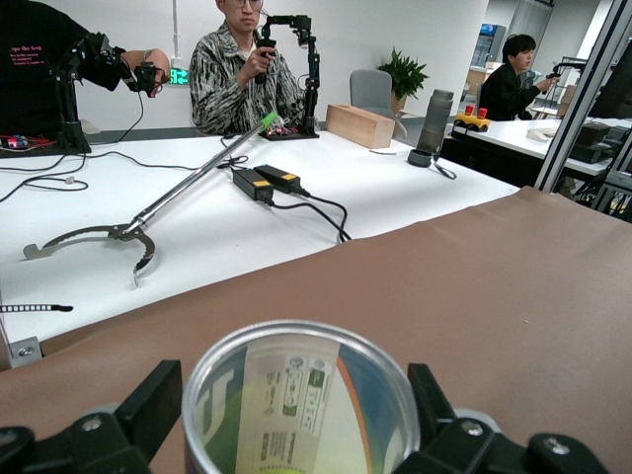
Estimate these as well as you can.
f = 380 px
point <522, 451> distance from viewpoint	4.0 inches
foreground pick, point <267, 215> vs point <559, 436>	point <559, 436>
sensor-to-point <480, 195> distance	38.6 inches
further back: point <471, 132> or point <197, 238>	point <471, 132>
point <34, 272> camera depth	19.1 inches
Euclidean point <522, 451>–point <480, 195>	38.0 inches
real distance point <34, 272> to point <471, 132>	69.2 inches
